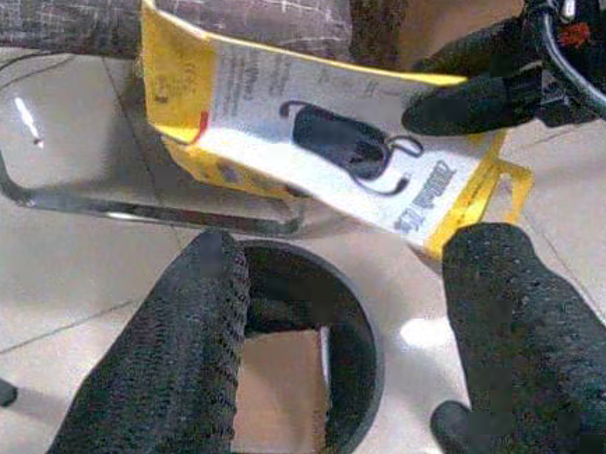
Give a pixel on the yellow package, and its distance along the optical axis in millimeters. column 317, row 141, 277 mm
